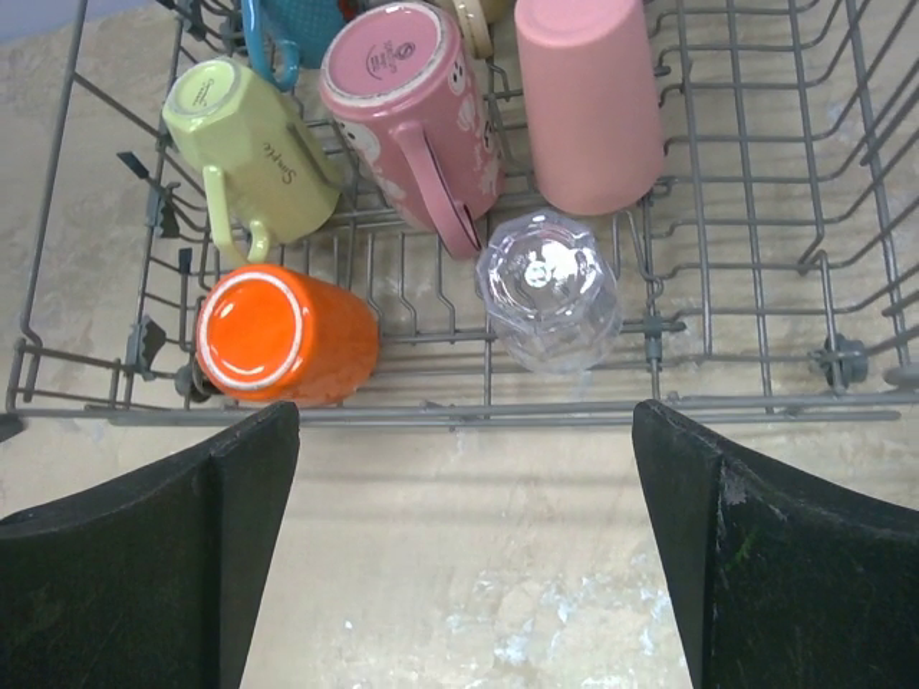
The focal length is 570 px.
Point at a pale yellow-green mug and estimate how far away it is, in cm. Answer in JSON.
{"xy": [227, 121], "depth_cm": 33.9}
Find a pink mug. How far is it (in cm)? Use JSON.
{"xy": [397, 85], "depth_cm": 29.9}
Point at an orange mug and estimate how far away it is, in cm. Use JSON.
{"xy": [282, 333], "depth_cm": 32.4}
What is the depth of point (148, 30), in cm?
58.4
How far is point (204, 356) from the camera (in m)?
0.334
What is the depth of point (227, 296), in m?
0.337
